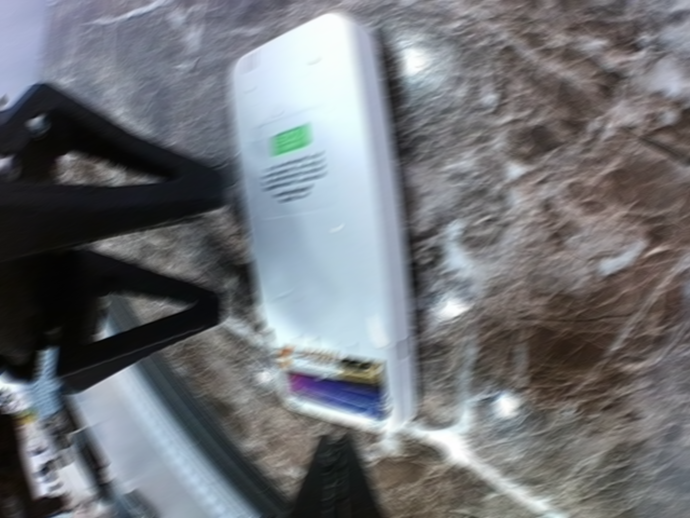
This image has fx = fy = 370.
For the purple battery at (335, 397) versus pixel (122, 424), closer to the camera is the purple battery at (335, 397).
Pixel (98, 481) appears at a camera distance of 622 mm.
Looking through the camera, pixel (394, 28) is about 100 mm away.
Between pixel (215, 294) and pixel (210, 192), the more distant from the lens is pixel (215, 294).
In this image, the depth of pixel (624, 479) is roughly 80 mm.
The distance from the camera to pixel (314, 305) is 118 mm.
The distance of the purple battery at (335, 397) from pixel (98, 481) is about 868 mm.
